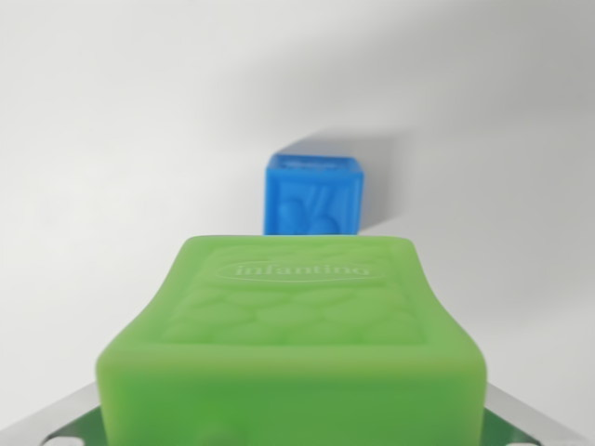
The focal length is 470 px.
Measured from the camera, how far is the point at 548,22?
0.275 m

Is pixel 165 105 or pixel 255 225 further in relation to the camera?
pixel 255 225

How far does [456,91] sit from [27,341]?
337 mm

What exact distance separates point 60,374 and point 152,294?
0.097 metres

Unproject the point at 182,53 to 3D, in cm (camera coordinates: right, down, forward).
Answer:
(-7.3, -10.2, 28.2)

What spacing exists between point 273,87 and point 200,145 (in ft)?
0.192

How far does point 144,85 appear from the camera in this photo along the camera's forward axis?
0.288 metres

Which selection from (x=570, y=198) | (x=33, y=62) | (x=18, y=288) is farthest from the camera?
(x=18, y=288)

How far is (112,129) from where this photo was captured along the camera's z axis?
29.6cm

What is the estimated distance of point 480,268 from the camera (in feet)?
1.047

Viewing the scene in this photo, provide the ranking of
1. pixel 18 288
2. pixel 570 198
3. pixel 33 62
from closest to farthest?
pixel 33 62 → pixel 570 198 → pixel 18 288

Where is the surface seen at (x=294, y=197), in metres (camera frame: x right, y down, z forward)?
(-0.006, -0.015, 0.256)

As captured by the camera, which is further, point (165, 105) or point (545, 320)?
point (545, 320)

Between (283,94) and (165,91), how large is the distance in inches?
2.84

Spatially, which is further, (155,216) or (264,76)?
(155,216)

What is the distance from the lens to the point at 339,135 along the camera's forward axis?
11.61 inches

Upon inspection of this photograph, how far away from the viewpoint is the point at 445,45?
28.0cm

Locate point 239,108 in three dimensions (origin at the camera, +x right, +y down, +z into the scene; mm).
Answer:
(-40, -72, 291)

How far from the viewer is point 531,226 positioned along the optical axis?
0.311 m

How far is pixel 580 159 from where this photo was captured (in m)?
0.298

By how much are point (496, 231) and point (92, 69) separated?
274mm

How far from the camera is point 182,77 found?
0.286 meters

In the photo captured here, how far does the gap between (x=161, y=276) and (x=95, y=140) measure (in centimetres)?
9.8
